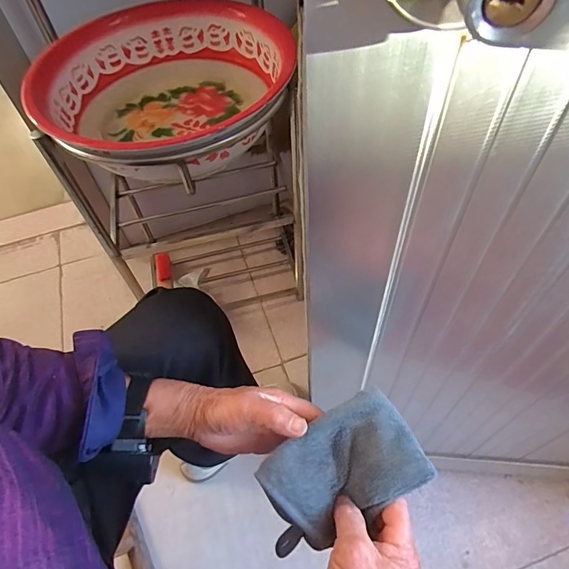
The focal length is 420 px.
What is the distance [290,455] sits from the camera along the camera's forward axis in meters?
0.398

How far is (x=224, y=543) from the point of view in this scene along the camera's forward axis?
0.801 m

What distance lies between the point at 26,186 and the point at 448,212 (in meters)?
1.568

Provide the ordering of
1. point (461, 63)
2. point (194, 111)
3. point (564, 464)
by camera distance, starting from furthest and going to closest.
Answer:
point (564, 464), point (194, 111), point (461, 63)

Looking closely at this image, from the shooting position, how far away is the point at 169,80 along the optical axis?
2.436 ft

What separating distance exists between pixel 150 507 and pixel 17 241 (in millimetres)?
889

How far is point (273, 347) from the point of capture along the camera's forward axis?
1.018 m

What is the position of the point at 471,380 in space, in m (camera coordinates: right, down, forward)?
(0.211, 0.108, 0.480)

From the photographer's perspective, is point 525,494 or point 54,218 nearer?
point 525,494

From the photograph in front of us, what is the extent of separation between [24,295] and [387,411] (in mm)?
1139

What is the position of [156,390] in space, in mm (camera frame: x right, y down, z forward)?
(-131, 109, 429)

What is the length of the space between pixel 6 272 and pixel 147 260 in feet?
1.409

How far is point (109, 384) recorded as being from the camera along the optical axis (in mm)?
415

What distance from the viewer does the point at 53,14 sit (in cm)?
85.5

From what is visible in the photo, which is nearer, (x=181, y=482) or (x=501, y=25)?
(x=501, y=25)

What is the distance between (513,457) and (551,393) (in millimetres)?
307

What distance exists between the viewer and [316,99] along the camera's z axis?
0.643ft

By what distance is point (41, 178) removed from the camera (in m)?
1.467

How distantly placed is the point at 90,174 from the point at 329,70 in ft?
2.766

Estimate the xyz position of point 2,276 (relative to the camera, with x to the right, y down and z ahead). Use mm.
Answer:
(-809, -24, 1178)

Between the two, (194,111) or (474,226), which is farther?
(194,111)

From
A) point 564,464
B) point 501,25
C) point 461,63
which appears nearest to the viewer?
point 501,25

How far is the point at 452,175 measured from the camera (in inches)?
9.51
